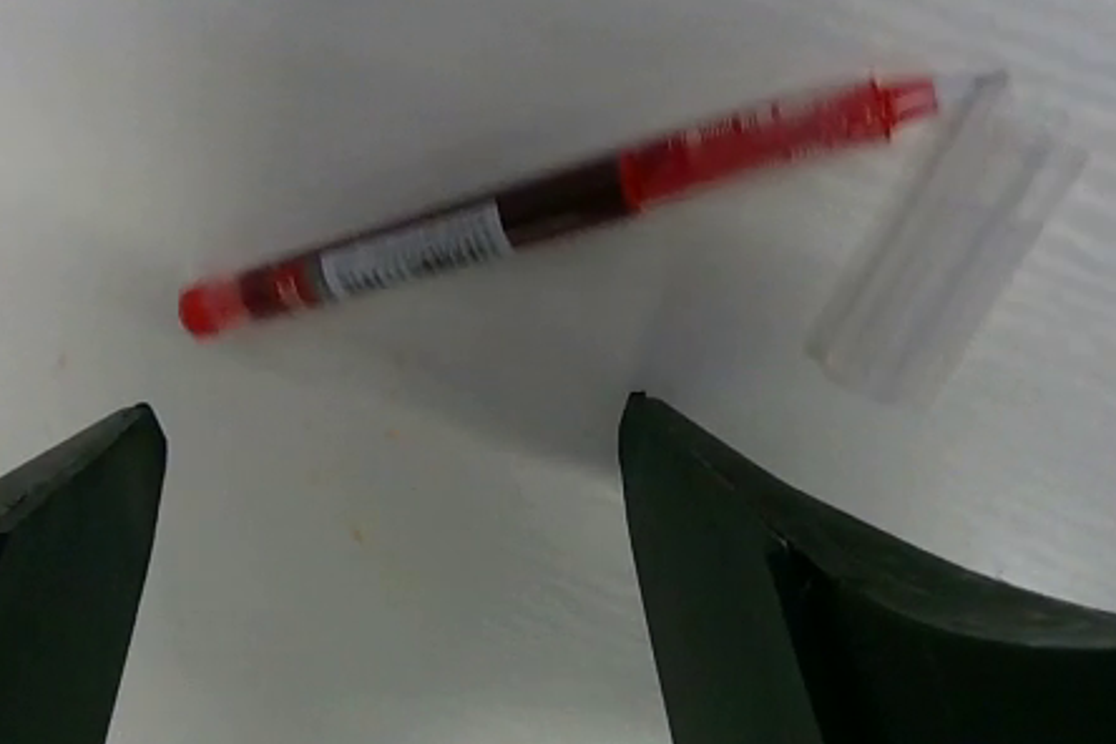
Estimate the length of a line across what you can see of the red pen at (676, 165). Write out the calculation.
True size ≈ 12.7 cm
Opposite edges: (183, 315), (977, 75)
Apparent size = √((977 − 183)² + (315 − 75)²) = 829 px
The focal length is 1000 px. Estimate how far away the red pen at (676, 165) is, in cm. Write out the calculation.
Depth = focal length × true size / apparent size = 1000 × 12.7 / 829 = 15.3 cm
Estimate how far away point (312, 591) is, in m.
0.189
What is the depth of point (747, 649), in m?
0.092
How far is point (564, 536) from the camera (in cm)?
16.9
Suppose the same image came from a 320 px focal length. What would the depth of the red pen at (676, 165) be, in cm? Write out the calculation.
Depth = focal length × true size / apparent size = 320 × 12.7 / 829 = 4.9 cm
